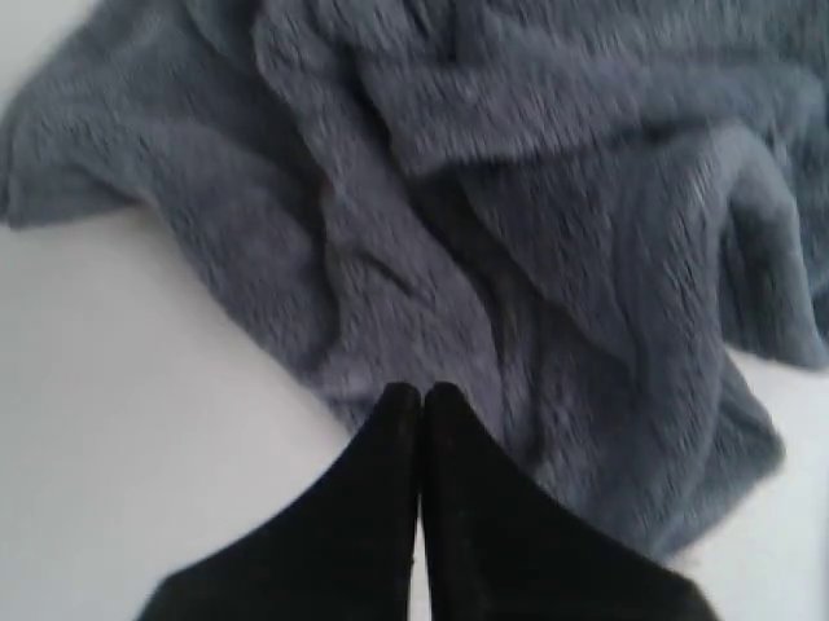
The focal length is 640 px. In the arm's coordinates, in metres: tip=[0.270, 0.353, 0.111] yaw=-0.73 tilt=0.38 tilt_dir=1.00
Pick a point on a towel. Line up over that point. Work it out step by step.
Towel: at (520, 196)
Spot straight below the gripper: (431, 382)
Offset right in the picture: about 0.024 m
Offset up in the picture: about 0.060 m
Picture right, in the arm's axes = (cos(yaw), sin(yaw)) = (cos(-0.73), sin(-0.73)) = (0.745, -0.667)
Picture up, in the arm's axes = (-sin(yaw), cos(yaw)) = (0.667, 0.745)
Move = offset right * picture right + offset up * picture up = 0.024 * (0.745, -0.667) + 0.060 * (0.667, 0.745) = (0.058, 0.029) m
Goal = tip + move = (0.270, 0.353) + (0.058, 0.029) = (0.328, 0.382) m
Distance to move = sqrt(0.058^2 + 0.029^2) = 0.065 m
Lined up before the move (within 0.02 m)? 0.065 >= 0.02, so no
